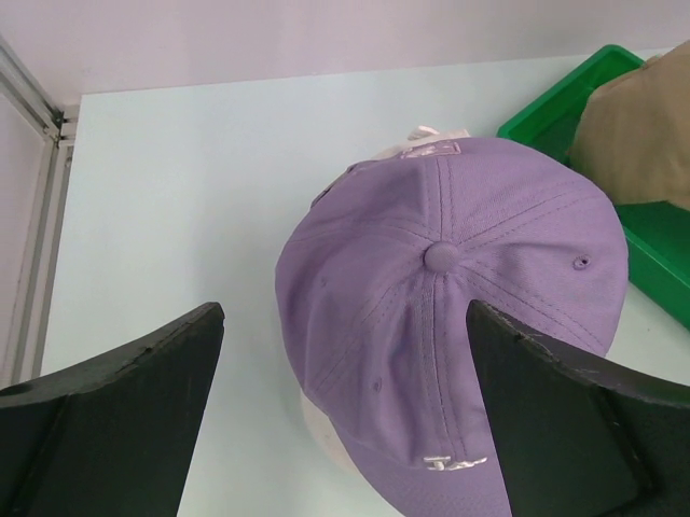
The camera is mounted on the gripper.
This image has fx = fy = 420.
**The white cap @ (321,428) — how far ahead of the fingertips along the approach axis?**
The white cap @ (321,428) is 0.044 meters ahead.

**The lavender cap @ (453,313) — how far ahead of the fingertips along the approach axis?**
The lavender cap @ (453,313) is 0.017 meters ahead.

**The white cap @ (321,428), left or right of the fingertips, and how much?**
Roughly 0.022 meters left for the white cap @ (321,428).

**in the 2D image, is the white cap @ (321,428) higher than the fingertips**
No.

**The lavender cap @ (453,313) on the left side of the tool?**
No.

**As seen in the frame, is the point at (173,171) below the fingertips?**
No.

